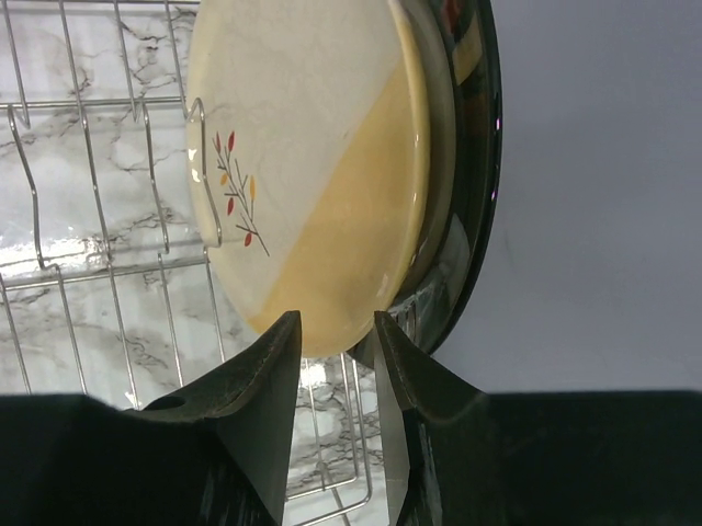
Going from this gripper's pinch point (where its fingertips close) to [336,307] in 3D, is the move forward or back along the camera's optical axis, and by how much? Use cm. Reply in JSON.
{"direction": "forward", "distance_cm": 5.1}

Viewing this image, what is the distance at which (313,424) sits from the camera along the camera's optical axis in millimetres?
358

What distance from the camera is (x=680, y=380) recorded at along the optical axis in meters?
0.19

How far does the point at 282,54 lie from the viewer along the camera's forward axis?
0.20 m

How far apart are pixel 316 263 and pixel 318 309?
23mm

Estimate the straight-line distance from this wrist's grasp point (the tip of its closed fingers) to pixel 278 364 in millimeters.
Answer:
48

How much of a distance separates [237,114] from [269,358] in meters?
0.18

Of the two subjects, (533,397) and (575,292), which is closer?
(533,397)

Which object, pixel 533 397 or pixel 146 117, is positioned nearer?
pixel 533 397

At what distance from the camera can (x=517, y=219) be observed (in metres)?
0.28

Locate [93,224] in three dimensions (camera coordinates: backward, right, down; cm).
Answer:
(-29.6, -18.0, -2.9)

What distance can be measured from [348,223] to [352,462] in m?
0.27

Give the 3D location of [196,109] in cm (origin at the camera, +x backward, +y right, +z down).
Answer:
(-27.2, -10.0, -9.9)

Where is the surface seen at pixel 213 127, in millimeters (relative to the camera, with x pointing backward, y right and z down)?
(-262, -86, -84)

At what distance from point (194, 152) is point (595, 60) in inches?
9.46

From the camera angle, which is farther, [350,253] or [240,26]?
[240,26]

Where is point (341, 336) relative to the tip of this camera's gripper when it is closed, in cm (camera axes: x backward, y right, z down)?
(-4.9, 0.0, 1.3)

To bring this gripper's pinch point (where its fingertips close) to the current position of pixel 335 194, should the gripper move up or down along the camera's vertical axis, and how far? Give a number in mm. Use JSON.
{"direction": "up", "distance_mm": 50}

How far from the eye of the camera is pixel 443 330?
152 mm

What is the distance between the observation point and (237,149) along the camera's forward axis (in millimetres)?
246

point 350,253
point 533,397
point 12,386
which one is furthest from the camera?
point 12,386

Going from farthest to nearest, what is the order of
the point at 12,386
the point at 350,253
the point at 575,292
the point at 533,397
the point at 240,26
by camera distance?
the point at 12,386 > the point at 575,292 > the point at 240,26 > the point at 350,253 > the point at 533,397

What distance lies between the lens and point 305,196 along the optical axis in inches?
8.10

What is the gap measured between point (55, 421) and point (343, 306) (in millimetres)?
163

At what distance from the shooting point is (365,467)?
375mm

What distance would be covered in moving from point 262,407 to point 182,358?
26.3cm

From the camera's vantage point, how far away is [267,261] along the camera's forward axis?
0.24 metres
